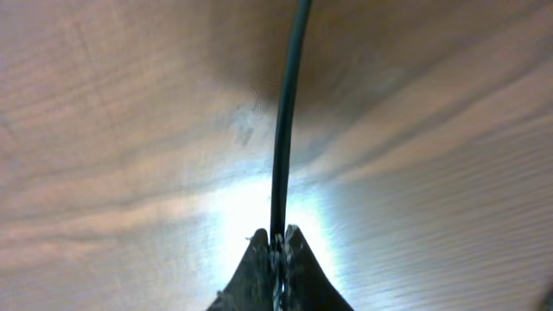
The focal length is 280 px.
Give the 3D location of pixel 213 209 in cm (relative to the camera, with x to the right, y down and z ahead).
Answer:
(-3.4, 3.2, 16.1)

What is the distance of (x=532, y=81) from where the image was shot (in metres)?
0.127

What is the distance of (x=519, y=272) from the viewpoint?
0.153 metres

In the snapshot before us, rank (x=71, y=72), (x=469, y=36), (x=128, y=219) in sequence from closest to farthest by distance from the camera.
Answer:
(x=469, y=36) < (x=71, y=72) < (x=128, y=219)

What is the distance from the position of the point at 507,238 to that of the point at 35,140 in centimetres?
26.8

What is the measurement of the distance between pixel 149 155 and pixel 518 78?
18.8cm

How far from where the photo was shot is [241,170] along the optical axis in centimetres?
15.3

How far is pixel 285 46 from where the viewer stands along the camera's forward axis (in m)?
0.134

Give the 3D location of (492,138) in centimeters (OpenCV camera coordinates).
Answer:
(10.7, -0.8, 13.5)

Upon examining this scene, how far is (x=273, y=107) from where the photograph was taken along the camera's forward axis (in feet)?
0.466

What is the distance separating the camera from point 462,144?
0.452 feet

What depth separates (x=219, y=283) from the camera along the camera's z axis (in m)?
0.175

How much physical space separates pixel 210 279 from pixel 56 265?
0.105 metres

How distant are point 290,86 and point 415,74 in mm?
59

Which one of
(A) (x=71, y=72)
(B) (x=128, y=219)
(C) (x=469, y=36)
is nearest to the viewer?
(C) (x=469, y=36)

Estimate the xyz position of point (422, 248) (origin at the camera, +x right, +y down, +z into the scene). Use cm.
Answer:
(8.3, 5.2, 15.5)

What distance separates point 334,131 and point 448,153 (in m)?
0.057

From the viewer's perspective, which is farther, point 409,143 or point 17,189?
point 17,189

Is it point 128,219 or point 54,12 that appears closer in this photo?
point 54,12

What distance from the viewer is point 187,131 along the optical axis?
0.493ft

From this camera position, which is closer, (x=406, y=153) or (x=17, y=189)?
(x=406, y=153)

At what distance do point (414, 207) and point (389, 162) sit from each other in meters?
0.029

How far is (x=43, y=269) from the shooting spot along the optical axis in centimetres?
18.7
